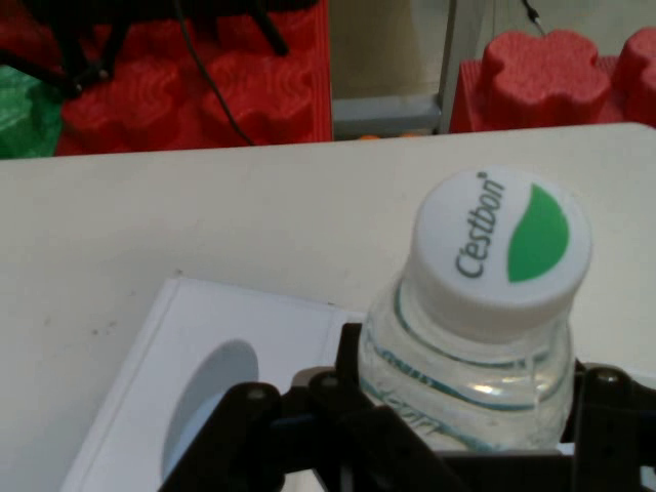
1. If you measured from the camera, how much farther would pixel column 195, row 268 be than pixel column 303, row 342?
around 131 mm
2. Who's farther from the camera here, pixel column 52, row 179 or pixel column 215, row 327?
pixel column 52, row 179
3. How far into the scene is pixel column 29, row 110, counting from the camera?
around 684 mm
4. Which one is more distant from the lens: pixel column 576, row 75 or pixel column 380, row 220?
pixel column 576, row 75
